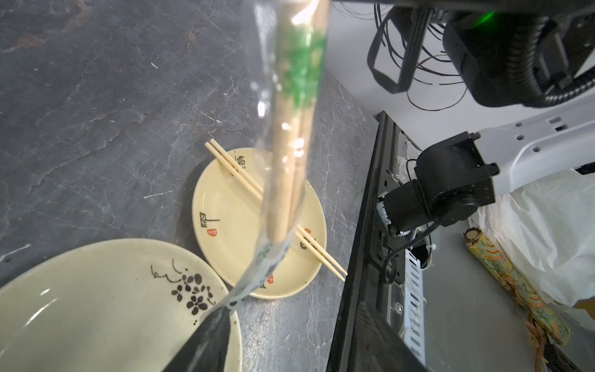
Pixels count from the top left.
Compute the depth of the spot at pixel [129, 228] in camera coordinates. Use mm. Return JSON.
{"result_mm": 180}
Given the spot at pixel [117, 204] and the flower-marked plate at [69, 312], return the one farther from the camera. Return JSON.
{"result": "spot at pixel [117, 204]"}
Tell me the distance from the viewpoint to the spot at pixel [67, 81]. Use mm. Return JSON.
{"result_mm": 199}
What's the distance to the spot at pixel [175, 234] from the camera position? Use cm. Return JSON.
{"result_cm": 20}
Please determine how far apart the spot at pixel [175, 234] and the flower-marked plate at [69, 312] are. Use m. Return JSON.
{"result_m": 0.08}
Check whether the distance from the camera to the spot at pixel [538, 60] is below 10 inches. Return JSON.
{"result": true}
